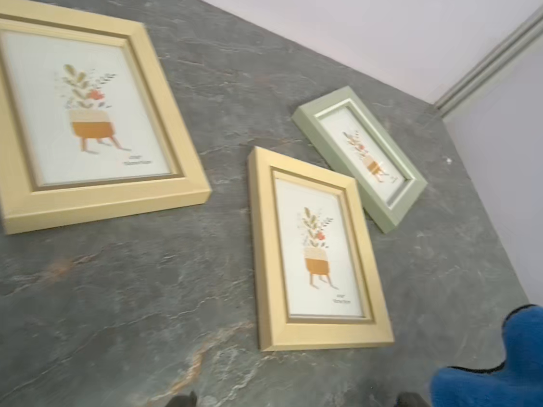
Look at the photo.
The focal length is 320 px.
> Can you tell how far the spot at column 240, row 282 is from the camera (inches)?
11.4 inches
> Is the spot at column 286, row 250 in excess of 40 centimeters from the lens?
no
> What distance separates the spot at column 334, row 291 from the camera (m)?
0.322 meters
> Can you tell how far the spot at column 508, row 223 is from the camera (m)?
0.607 meters
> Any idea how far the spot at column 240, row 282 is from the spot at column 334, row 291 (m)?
0.099 meters
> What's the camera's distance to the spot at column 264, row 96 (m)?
0.437 meters
